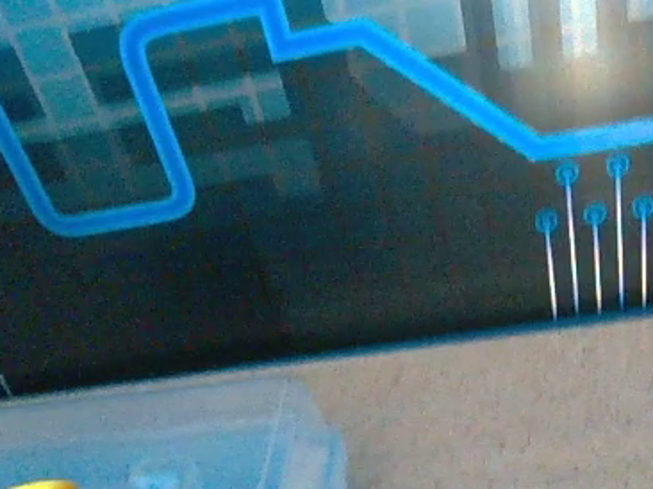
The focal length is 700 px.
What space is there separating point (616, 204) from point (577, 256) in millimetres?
52

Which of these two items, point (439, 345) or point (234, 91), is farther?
point (439, 345)

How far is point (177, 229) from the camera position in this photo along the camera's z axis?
56.2 centimetres

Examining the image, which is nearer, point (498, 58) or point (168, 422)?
point (168, 422)

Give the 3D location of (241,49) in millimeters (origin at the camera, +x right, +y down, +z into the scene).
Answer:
(-56, -132, 481)

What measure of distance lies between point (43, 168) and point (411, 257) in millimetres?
287

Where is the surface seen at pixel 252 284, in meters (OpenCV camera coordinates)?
(-0.060, 0.033, 0.583)

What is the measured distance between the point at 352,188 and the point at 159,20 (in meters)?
0.175

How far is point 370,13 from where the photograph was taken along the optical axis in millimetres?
458

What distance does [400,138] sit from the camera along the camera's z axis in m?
0.501

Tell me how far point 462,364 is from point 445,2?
268 millimetres

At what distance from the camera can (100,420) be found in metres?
0.407

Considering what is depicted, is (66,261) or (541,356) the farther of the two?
(66,261)

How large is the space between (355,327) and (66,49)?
0.303 m

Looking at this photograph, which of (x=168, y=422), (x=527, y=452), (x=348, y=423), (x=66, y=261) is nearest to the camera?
(x=168, y=422)

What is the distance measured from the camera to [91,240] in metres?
0.575

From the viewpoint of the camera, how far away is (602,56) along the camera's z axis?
45.3cm

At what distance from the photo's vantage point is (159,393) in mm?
416

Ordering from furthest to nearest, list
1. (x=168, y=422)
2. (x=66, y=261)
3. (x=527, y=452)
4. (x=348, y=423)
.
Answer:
(x=66, y=261)
(x=348, y=423)
(x=527, y=452)
(x=168, y=422)

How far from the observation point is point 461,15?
451 mm

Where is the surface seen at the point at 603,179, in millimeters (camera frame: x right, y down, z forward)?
(205, -48, 499)

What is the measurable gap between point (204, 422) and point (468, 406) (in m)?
0.206

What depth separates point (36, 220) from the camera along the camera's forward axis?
57.2cm
